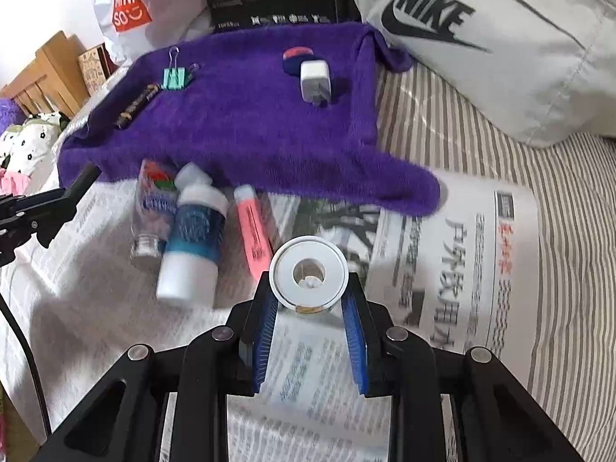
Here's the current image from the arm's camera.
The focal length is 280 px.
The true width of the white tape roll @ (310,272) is 1.2 in.
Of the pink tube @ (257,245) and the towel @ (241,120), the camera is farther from the towel.
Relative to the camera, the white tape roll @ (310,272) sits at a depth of 4.4 in.
